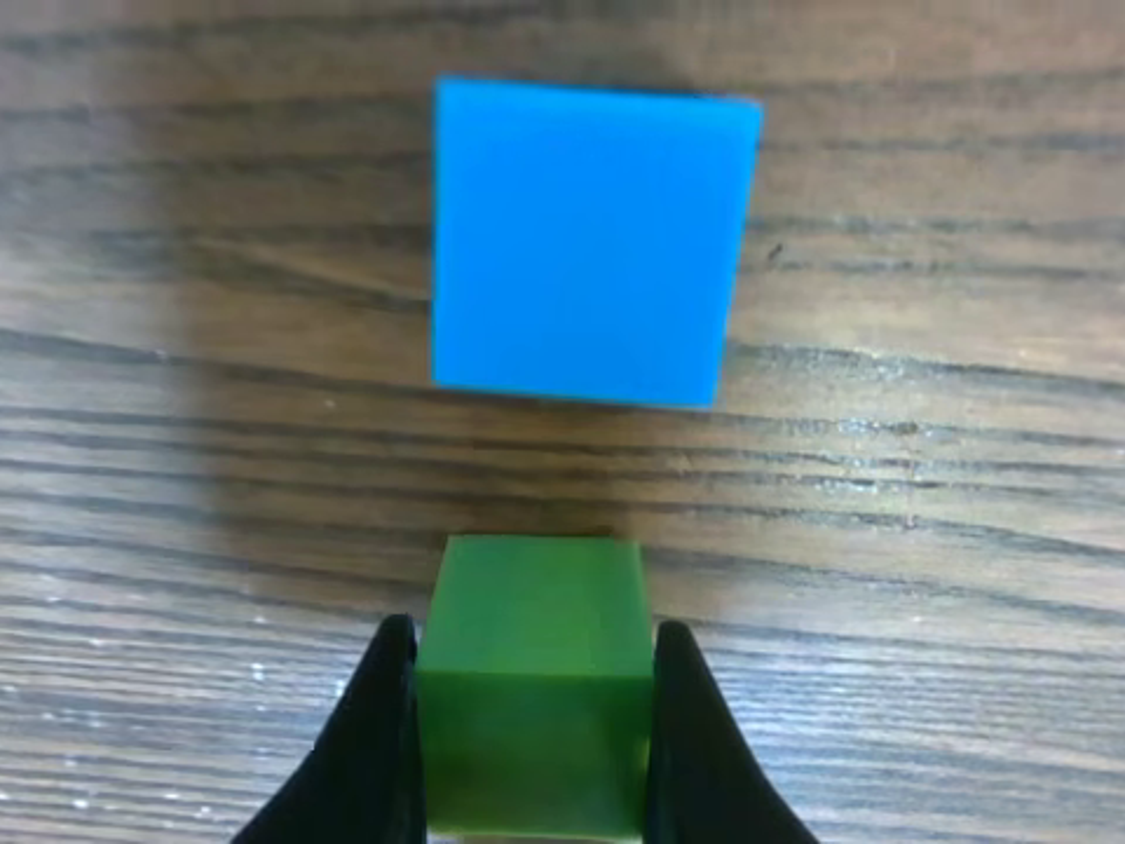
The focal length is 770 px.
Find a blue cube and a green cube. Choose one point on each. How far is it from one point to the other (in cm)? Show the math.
Blue cube: at (594, 240), depth ≈ 7.1 cm
Green cube: at (537, 645), depth ≈ 8.6 cm
Gap across the image ≈ 4.2 cm
Depth gap = 8.6 - 7.1 = 1.5 cm
Total distance = √(gap across the image² + depth gap²) = √(4.2² + 1.5²) = 4.5 cm
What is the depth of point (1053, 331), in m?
0.092
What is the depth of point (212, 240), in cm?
9.3
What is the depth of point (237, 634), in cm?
11.7
